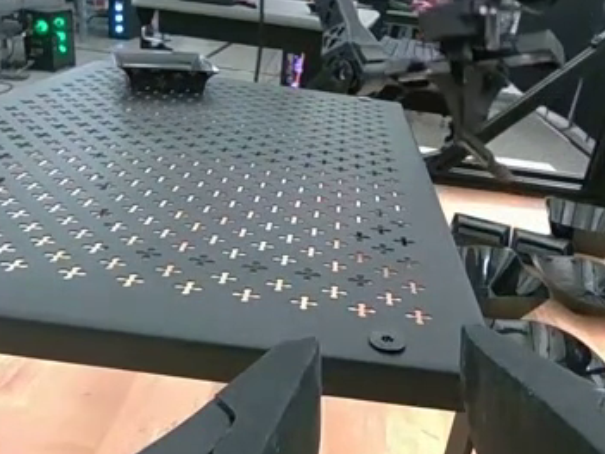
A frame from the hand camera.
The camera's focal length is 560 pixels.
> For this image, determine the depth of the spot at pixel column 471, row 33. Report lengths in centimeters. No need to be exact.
53
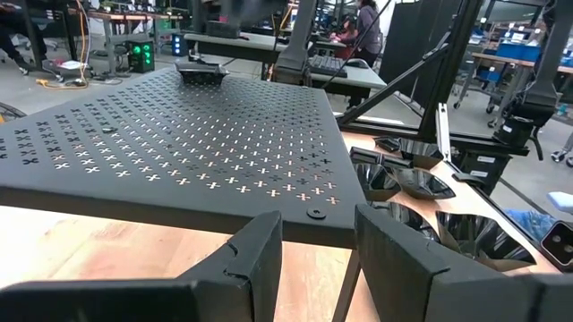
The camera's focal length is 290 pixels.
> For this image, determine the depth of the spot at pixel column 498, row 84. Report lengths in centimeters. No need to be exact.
447
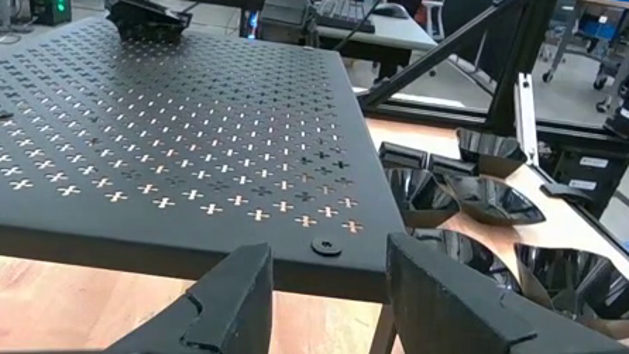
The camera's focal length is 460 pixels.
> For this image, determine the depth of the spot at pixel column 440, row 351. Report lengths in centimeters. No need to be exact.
8
